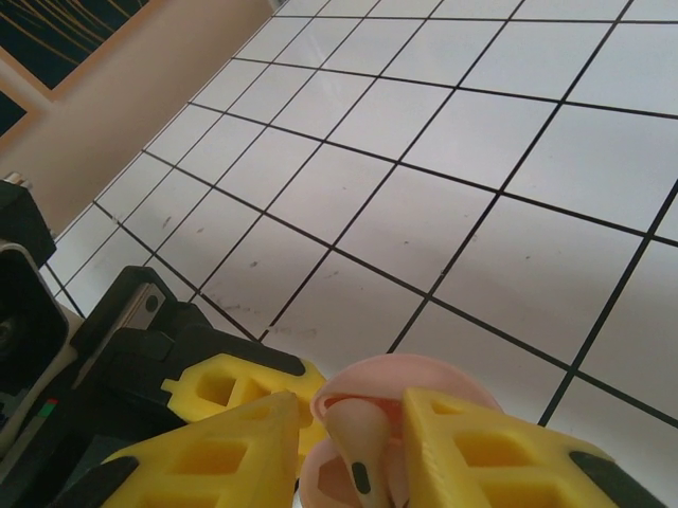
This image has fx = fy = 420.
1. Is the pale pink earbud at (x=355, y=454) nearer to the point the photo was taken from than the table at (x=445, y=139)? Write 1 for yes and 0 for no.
1
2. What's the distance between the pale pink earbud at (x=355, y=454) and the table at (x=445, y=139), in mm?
Roughly 332 millimeters in a straight line.
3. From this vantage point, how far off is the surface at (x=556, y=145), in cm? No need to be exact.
Looks like 32 centimeters.
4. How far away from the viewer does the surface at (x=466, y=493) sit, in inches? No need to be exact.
About 2 inches from the camera.
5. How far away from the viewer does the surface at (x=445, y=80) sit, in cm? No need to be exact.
The depth is 41 centimeters.
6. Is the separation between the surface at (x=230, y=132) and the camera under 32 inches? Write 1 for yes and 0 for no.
1
